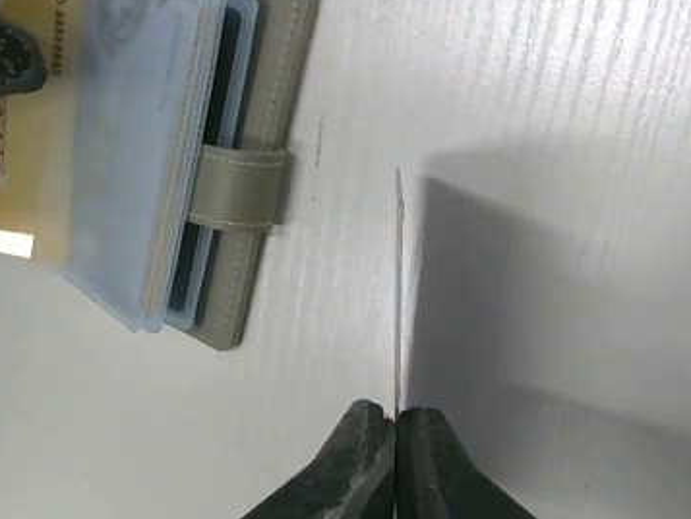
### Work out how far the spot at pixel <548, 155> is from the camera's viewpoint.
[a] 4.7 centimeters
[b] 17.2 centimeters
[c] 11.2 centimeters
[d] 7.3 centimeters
b

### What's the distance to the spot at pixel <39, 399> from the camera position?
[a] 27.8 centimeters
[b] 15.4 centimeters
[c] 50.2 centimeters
a

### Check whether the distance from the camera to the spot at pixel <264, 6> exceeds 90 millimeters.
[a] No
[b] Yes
b

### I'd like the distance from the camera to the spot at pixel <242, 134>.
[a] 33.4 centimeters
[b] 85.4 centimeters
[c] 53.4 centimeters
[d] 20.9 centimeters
d

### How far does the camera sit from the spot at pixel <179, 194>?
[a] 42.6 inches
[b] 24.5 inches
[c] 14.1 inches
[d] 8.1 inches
d

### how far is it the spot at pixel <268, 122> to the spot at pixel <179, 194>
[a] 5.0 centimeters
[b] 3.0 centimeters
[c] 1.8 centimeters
b

